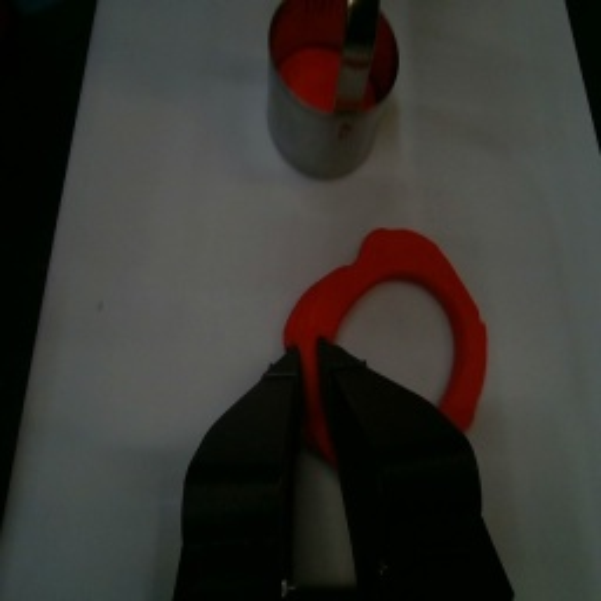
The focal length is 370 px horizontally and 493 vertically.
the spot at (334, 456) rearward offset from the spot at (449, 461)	5.2 centimeters
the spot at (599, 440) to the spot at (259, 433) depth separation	5.8 centimeters
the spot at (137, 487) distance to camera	12.4 centimeters
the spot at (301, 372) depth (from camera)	13.1 centimeters
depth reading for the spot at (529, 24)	20.2 centimeters
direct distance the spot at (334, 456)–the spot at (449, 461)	5.7 centimeters
